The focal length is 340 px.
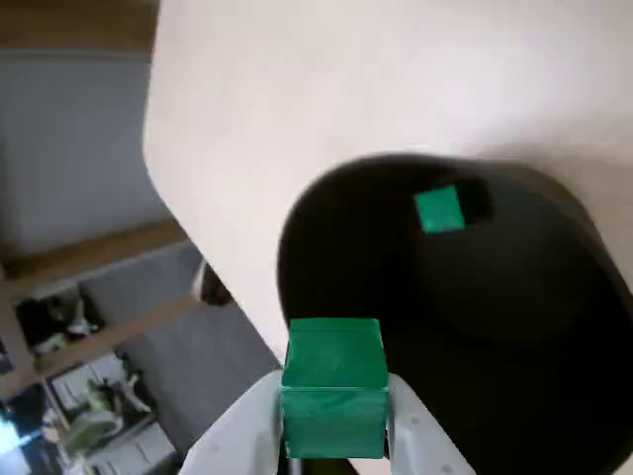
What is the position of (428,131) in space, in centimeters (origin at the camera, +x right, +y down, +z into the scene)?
(7.9, -7.2, 19.4)

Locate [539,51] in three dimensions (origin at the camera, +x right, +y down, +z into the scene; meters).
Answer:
(0.113, -0.094, 0.153)

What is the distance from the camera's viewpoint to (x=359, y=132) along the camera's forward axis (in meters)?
0.222

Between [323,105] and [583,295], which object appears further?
[323,105]

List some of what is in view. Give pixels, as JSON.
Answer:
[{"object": "green block", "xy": [335, 386]}]

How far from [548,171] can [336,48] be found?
0.463ft

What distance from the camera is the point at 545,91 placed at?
15.6cm

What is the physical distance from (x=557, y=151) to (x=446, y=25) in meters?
0.083

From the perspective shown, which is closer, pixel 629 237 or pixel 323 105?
pixel 629 237

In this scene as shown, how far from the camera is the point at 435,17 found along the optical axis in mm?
176

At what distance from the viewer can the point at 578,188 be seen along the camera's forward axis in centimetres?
15.7

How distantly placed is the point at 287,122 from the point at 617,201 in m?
0.202

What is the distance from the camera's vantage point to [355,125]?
22.3cm

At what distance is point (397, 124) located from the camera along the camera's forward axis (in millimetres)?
204

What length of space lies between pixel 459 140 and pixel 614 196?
0.073 m

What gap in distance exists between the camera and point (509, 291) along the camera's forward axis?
0.627 ft

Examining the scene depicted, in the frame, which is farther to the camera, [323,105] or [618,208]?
[323,105]

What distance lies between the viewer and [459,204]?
0.601 ft
